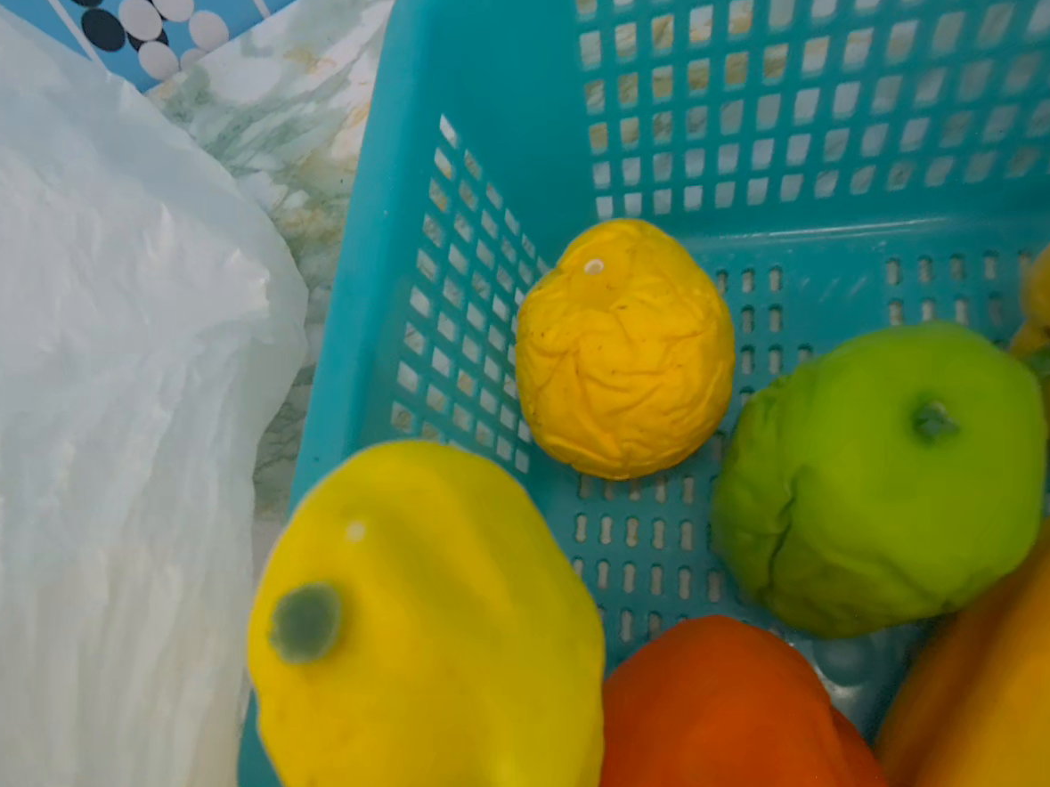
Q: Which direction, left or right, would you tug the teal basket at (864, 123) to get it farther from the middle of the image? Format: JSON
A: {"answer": "right"}
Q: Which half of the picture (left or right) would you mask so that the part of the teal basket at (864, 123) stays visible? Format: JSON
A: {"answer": "left"}
